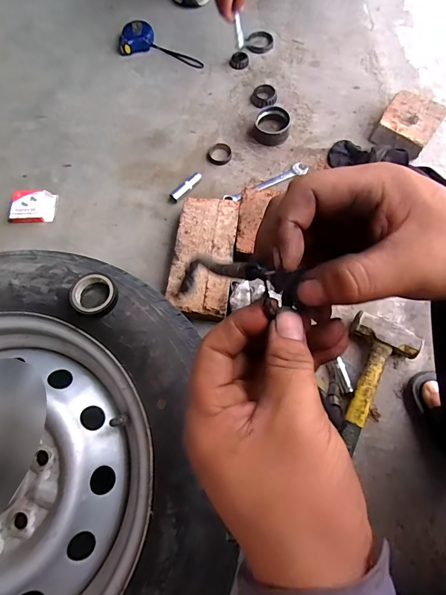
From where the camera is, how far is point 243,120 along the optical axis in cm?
81.0

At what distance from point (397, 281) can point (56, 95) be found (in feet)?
3.135

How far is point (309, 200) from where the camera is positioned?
187 mm

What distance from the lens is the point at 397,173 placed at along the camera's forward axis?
0.627ft

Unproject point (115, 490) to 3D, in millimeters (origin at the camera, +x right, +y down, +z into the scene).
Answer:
(-132, 236, 469)

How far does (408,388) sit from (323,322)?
509 mm

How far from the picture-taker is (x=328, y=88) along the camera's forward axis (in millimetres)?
855

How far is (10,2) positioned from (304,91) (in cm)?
85.5

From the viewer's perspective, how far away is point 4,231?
0.759m

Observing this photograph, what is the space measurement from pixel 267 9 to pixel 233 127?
1.183 ft

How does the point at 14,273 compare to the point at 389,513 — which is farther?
the point at 389,513

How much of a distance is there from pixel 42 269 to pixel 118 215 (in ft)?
0.943

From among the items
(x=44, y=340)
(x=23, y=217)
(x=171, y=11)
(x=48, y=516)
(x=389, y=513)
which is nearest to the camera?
(x=48, y=516)

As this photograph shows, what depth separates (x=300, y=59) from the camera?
887 millimetres

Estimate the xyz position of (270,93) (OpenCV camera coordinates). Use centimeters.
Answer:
(10.8, -46.8, 84.3)

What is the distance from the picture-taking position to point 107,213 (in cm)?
76.6

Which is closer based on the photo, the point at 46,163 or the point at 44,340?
the point at 44,340

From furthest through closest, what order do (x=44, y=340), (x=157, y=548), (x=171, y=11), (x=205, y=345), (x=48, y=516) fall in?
(x=171, y=11) > (x=44, y=340) > (x=48, y=516) > (x=157, y=548) > (x=205, y=345)

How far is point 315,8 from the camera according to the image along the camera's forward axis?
3.089 ft

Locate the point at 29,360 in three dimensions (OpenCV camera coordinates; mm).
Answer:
(-276, 89, 533)

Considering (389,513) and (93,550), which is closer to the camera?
(93,550)

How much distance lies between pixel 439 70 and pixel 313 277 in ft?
3.173

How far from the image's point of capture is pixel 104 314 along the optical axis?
48.7 centimetres
